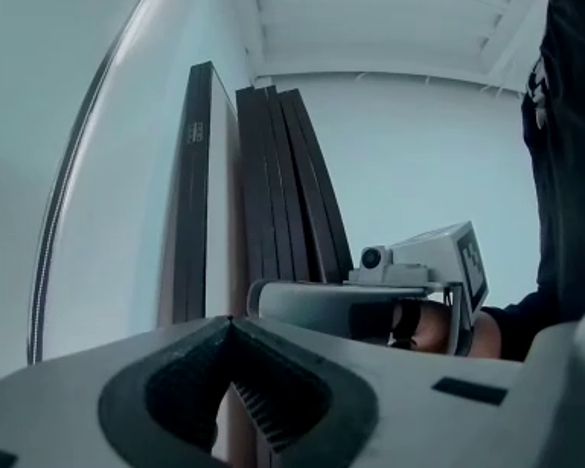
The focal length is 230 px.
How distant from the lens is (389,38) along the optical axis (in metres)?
1.400

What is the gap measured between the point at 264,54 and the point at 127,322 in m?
1.846

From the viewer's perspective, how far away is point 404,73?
156.2cm

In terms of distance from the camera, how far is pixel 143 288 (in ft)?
1.119

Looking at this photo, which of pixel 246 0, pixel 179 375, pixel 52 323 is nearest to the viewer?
pixel 179 375

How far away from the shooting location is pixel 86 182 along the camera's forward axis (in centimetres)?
34.8

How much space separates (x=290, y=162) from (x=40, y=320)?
2.219 feet

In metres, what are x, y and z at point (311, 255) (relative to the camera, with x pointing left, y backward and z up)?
(-0.041, -0.509, -0.046)

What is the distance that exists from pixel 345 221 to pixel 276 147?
963mm

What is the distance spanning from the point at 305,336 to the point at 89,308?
43.0 cm

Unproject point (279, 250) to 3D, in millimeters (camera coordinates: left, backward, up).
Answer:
(27, -500, -36)

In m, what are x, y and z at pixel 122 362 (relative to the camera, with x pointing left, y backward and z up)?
(0.050, -0.055, -0.043)

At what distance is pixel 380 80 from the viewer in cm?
165.1

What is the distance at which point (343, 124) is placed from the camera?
5.135ft

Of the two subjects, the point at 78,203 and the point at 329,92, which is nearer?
the point at 78,203

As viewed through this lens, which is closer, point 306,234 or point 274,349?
point 274,349

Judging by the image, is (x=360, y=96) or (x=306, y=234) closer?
(x=306, y=234)

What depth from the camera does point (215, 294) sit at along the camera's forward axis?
0.413 m

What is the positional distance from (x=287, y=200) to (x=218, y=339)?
1.472 ft

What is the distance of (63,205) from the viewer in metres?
0.337

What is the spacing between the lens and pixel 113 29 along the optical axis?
1.279 ft

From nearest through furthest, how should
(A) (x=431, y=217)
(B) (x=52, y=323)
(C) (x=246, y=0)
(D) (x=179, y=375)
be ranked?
(D) (x=179, y=375) → (B) (x=52, y=323) → (C) (x=246, y=0) → (A) (x=431, y=217)

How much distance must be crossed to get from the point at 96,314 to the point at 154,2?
1003mm
